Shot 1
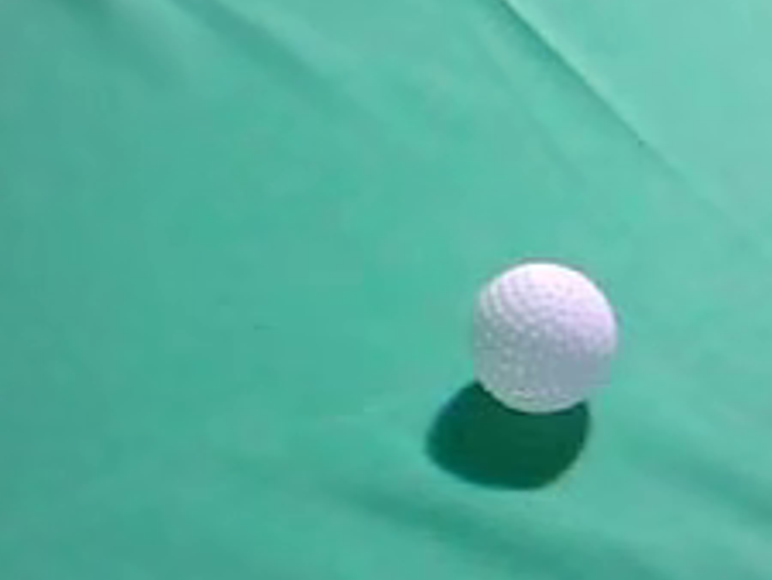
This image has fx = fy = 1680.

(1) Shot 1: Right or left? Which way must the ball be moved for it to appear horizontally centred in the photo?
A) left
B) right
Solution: A
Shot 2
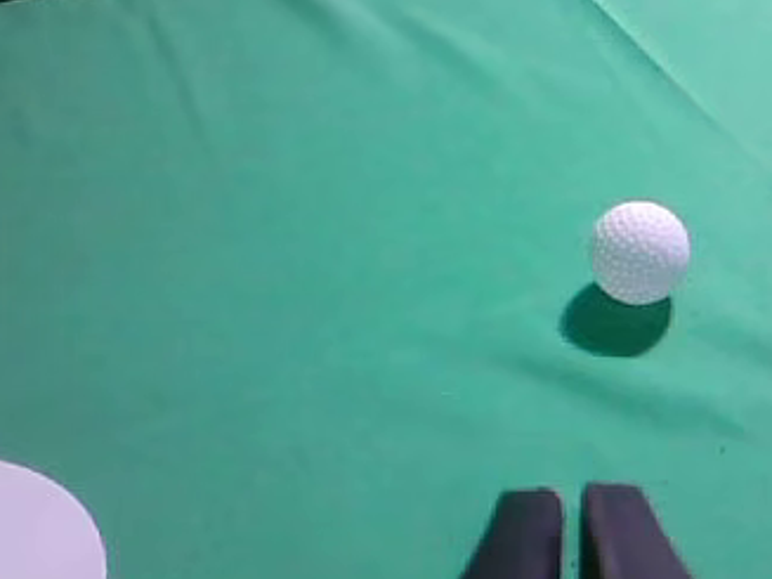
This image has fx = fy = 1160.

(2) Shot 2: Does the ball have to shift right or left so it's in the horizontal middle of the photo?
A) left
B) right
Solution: A
